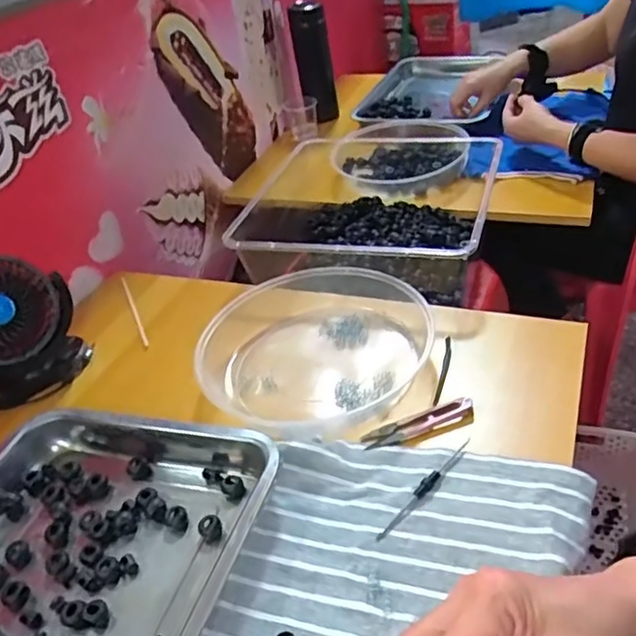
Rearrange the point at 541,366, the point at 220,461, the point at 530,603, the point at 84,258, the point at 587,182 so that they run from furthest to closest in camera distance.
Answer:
1. the point at 587,182
2. the point at 84,258
3. the point at 541,366
4. the point at 220,461
5. the point at 530,603

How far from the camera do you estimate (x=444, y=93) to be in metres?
1.311

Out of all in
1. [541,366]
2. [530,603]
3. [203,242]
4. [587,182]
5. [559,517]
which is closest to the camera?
[530,603]

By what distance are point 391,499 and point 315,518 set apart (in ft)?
0.198

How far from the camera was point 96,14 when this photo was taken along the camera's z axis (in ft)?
2.464

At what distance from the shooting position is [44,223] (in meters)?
0.721

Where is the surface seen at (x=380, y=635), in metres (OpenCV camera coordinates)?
(0.042, 0.209, 0.389)

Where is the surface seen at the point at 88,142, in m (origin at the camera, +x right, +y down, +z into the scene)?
(-0.278, -0.213, 0.769)

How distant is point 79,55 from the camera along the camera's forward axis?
28.97 inches

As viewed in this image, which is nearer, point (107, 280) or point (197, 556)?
point (197, 556)

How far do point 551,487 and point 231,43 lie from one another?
875mm

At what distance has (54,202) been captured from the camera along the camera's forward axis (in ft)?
2.407

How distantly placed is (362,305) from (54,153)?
0.397 metres

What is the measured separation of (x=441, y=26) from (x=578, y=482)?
1480mm

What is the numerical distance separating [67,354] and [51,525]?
0.717 ft

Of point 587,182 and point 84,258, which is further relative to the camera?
point 587,182

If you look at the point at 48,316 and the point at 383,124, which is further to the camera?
the point at 383,124

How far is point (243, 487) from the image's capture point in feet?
1.630

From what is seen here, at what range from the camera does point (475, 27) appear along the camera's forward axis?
1.595 meters

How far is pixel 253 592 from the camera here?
1.408ft

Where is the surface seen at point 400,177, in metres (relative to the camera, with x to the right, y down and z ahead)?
(0.128, -0.217, 0.928)

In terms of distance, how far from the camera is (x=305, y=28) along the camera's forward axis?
1.125m

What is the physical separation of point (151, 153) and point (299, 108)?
0.385 m
